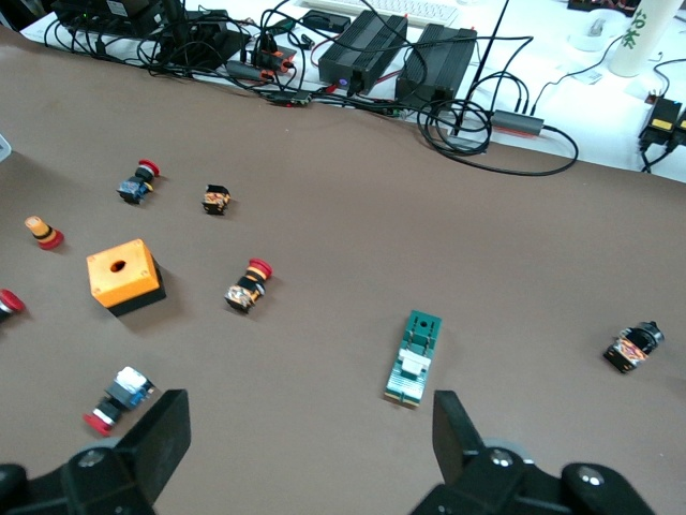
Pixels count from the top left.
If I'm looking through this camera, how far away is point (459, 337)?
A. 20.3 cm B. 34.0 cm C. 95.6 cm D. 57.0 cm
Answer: D
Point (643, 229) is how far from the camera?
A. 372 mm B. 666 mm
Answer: B
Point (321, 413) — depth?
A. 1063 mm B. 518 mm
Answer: B
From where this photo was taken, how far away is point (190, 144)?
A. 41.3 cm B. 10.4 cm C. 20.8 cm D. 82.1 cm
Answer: D
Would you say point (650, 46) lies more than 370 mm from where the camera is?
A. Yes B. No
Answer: A
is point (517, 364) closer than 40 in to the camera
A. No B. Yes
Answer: B
